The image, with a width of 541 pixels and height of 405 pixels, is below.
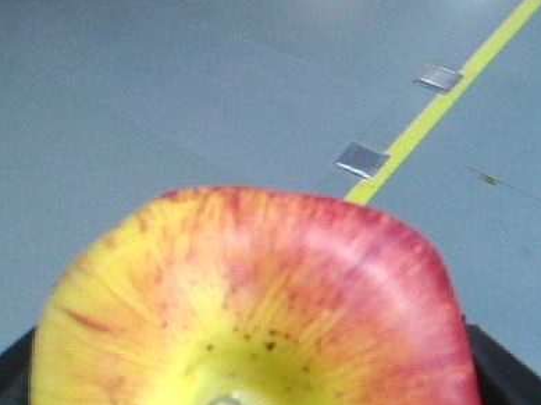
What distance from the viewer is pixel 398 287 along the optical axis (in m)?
0.10

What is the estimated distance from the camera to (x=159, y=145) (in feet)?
6.26

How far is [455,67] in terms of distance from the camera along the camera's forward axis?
6.899 feet

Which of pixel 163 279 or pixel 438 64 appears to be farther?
pixel 438 64

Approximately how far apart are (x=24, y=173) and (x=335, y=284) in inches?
73.94

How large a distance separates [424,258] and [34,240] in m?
1.69

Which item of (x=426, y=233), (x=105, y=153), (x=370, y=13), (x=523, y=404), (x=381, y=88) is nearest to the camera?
(x=523, y=404)

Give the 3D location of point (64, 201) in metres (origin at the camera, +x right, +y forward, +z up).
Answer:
(-0.532, 1.770, 0.003)

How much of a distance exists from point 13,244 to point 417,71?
1.26m

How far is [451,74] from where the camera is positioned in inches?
81.99

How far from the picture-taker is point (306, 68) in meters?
2.13

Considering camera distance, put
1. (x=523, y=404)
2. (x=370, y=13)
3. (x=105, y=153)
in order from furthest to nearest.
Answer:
(x=370, y=13)
(x=105, y=153)
(x=523, y=404)

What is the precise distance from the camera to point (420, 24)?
2.28 metres

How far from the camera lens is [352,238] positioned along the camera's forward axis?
0.333 ft

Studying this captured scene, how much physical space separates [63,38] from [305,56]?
2.673 ft

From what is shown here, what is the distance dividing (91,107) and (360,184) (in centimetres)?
84.1

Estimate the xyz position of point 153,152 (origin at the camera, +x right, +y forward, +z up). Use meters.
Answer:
(-0.323, 1.885, 0.138)

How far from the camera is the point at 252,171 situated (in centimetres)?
181.9

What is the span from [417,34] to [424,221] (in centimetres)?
82.5

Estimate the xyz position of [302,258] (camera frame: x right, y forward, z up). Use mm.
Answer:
(5, 100, -8)

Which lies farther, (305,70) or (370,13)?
(370,13)

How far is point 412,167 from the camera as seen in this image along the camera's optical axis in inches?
71.18

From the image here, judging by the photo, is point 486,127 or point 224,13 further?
point 224,13
